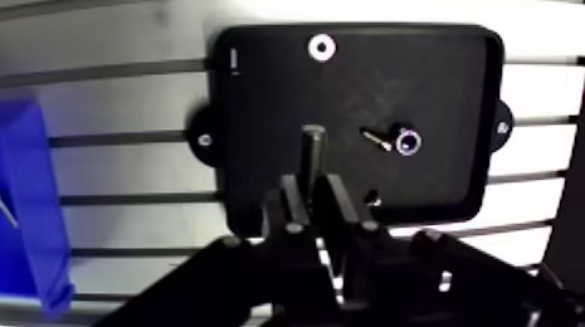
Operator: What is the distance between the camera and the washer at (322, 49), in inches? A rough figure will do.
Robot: ~12 in
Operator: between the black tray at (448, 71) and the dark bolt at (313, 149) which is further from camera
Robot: the black tray
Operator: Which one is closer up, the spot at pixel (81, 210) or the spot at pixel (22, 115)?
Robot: the spot at pixel (22, 115)
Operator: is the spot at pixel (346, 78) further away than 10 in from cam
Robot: yes
